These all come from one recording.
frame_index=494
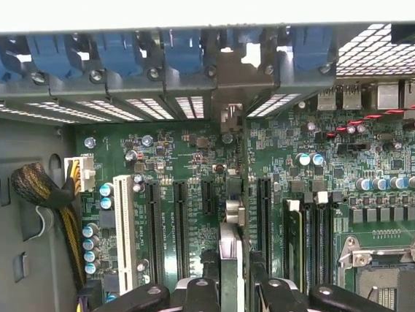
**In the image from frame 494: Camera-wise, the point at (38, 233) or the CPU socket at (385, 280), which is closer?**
point at (38, 233)

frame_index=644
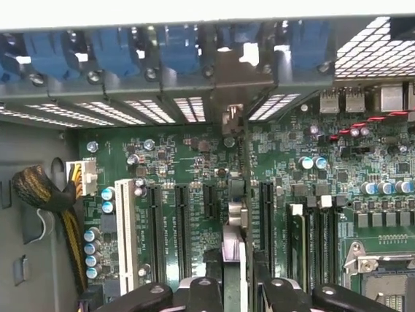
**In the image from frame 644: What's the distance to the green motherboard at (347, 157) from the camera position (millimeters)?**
208

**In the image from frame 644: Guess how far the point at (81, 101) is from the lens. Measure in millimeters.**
117

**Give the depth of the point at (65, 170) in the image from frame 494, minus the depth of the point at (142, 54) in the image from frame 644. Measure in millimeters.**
86

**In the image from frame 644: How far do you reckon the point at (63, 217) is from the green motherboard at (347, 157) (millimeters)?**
204

